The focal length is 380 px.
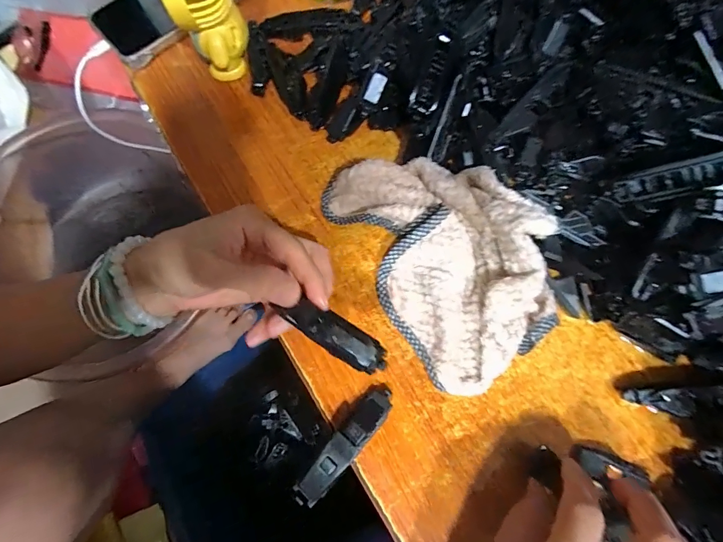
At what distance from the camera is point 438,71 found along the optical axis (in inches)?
11.36

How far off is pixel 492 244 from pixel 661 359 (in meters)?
0.134

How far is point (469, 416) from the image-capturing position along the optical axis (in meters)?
0.249

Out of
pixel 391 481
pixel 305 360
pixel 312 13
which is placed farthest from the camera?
pixel 312 13

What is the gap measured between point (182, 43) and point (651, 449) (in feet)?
1.635

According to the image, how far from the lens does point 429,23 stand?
0.974 ft

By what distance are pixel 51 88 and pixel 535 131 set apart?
888 mm

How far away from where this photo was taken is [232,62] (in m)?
0.332

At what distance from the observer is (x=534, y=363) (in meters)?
0.258

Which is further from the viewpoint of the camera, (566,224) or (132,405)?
(132,405)

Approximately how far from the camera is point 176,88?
34.7 centimetres

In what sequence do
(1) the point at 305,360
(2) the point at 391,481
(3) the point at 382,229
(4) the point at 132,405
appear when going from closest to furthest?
(2) the point at 391,481, (1) the point at 305,360, (3) the point at 382,229, (4) the point at 132,405

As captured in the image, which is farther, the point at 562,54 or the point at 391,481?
the point at 562,54

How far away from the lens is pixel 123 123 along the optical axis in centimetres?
55.7

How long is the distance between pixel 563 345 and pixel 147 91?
0.404 m

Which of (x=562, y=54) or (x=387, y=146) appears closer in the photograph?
(x=562, y=54)

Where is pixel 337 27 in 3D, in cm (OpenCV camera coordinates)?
(-2.1, -21.4, 33.7)

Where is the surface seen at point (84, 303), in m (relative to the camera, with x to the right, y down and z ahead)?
(-0.174, 0.021, 0.241)

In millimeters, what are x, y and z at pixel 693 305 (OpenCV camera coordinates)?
(186, 19, 214)

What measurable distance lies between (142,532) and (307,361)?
40.7 centimetres

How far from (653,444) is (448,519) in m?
0.137

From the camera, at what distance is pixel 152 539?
468mm

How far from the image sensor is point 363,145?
321 millimetres
